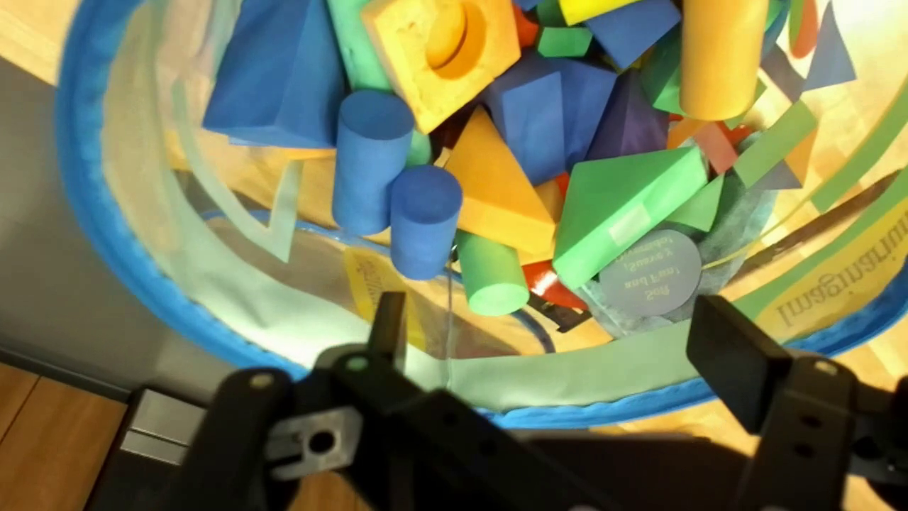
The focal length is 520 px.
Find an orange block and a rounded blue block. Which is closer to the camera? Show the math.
Orange block: at (506, 215), depth ≈ 29.3 cm
Rounded blue block: at (377, 121), depth ≈ 26.0 cm
Comparison: 26.0 < 29.3
Closer to the camera: rounded blue block
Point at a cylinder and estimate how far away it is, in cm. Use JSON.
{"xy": [723, 25], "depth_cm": 25.9}
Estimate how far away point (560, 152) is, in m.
0.337
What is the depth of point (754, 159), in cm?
29.5
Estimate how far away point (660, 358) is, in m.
0.284
